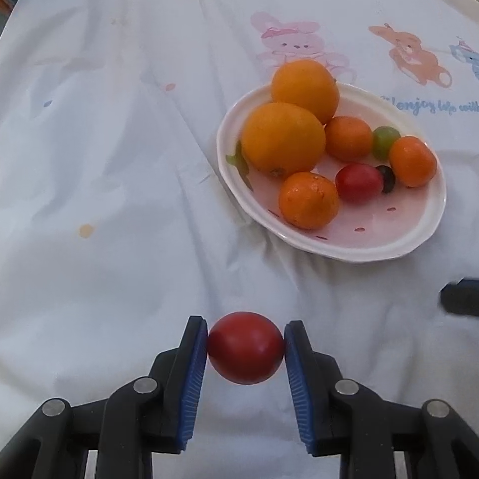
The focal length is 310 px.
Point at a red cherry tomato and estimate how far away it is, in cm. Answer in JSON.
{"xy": [243, 345], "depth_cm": 11.4}
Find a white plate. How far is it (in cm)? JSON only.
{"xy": [386, 228], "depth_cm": 22.7}
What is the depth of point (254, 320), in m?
0.122
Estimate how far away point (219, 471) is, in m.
0.146
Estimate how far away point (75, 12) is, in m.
0.267
